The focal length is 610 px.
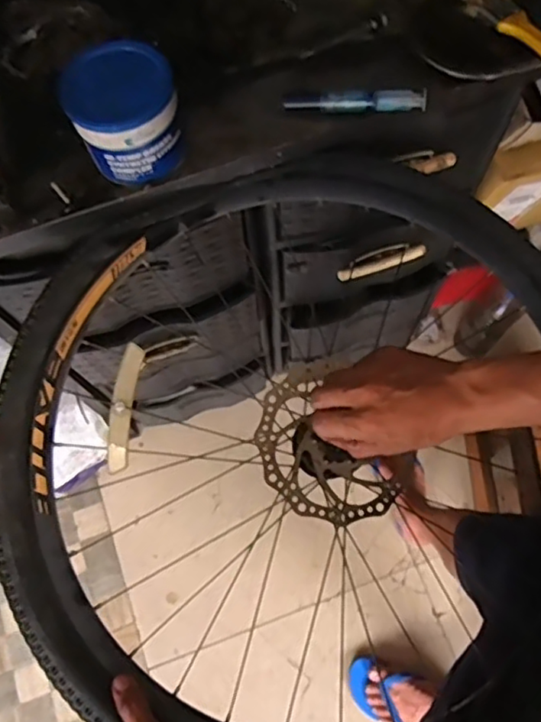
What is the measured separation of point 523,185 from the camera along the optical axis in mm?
1026

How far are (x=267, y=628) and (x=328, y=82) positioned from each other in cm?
108.6

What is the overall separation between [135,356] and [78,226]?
0.145 meters

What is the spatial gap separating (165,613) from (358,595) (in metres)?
0.416

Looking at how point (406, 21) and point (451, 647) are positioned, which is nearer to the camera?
point (406, 21)

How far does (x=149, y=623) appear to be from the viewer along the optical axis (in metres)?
1.291

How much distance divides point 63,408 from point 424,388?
0.820m

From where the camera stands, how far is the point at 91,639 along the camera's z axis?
1.761 feet

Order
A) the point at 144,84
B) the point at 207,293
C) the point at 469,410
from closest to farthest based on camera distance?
the point at 469,410, the point at 144,84, the point at 207,293

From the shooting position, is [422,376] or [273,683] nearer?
[422,376]

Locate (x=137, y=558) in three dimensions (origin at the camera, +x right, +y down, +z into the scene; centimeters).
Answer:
(-29.3, 43.8, 135.2)

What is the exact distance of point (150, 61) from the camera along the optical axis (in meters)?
0.567

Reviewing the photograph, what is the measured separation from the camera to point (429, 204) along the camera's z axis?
67.1 cm

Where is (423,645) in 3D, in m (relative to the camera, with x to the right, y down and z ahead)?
(0.323, 0.599, 1.282)

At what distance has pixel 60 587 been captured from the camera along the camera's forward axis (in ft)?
1.784

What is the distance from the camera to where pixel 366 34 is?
0.670m

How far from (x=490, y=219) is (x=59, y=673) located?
0.613 m

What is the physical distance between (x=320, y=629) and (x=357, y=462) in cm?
88.7

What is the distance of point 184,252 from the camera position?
0.716 metres

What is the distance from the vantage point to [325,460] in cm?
56.6

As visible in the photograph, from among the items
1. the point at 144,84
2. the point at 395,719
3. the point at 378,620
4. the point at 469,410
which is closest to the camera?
the point at 469,410

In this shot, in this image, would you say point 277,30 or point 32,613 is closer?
point 32,613

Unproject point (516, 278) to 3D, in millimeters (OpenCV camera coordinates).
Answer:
(270, -91, 667)
